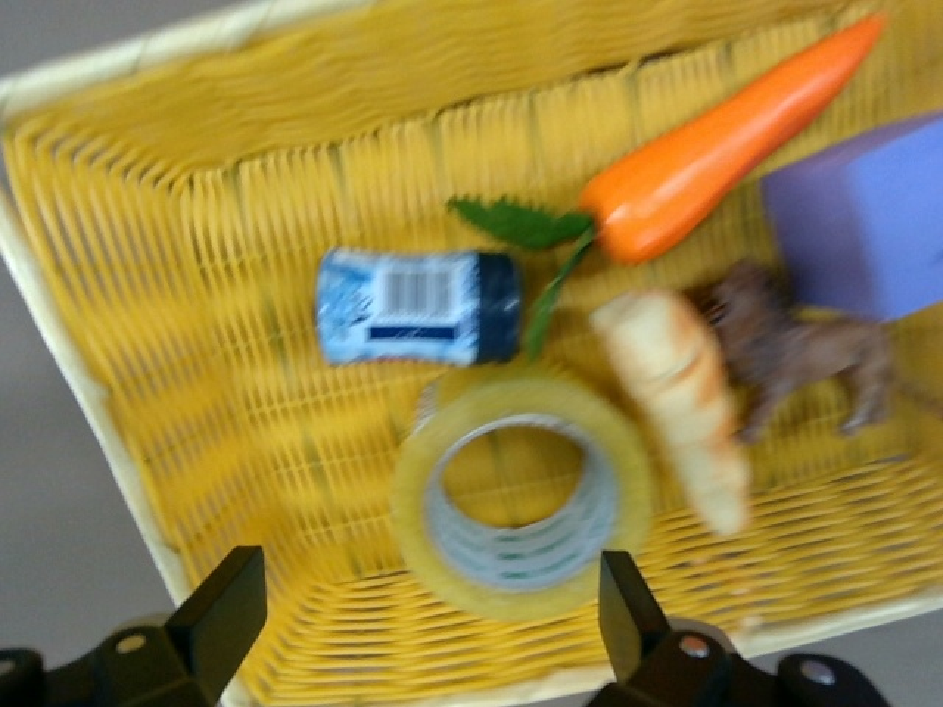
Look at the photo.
Relative to my fingertips, how far to the side is the tape at (x=532, y=570)? Answer in cm. Leave out the unit. Use signs: + is left. Answer: -3.8
What's the planar correction from the current tool axis to the toy carrot at (x=640, y=206)? Answer in cm. Leave out the unit. Count left and down as positive. Answer: [-7.5, -11.0]
Align with the yellow basket at (x=192, y=162): left or right? Answer: left
camera to the green leaf at (x=525, y=227) distance pls
Answer in cm. Leave out the unit. Answer: 23.6
how far ahead along the gripper direction is the yellow basket at (x=192, y=162)
Answer in cm. Leave out the unit. Answer: 8.1
